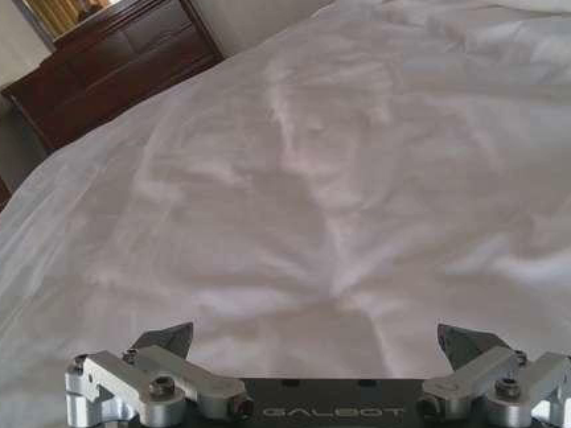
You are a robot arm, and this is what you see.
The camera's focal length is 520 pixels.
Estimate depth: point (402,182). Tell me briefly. The z-distance from the camera to point (402,182) is 464 millimetres.
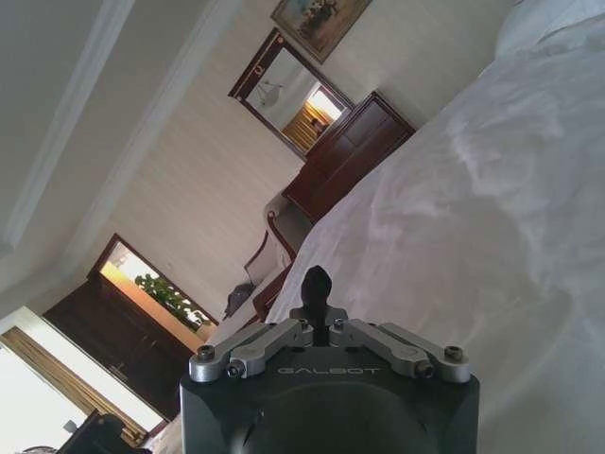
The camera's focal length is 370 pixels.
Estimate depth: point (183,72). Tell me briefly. The z-distance from the camera to point (183,72) is 3562 millimetres.
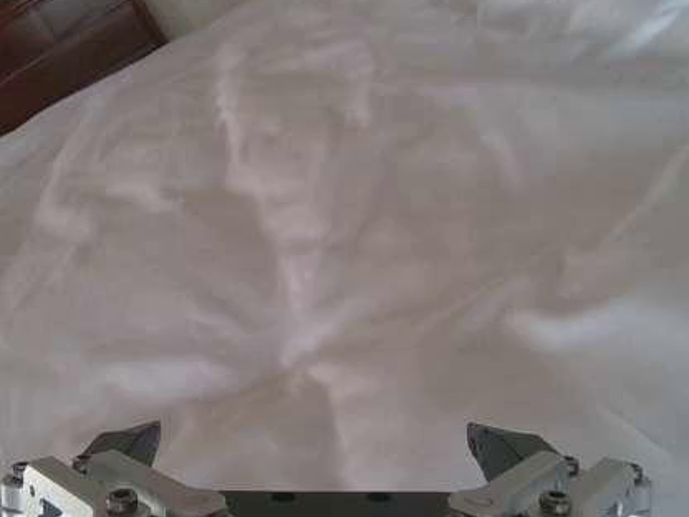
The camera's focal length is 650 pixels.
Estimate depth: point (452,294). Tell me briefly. The z-distance from the camera to point (452,294) is 325 millimetres.
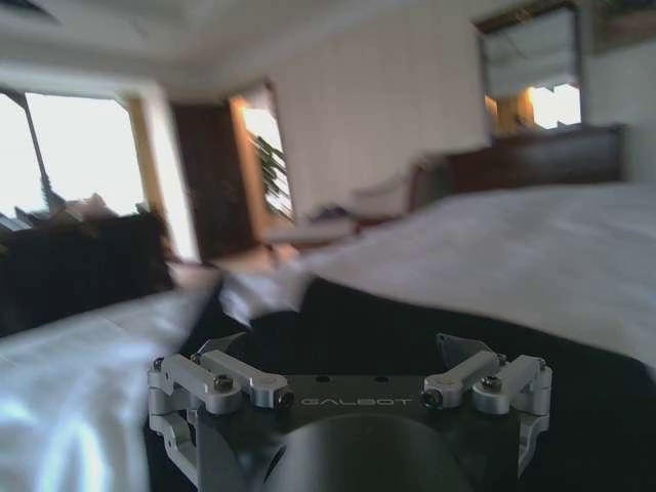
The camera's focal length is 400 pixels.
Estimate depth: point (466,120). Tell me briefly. The z-distance from the camera to point (466,120) is 3457 millimetres.
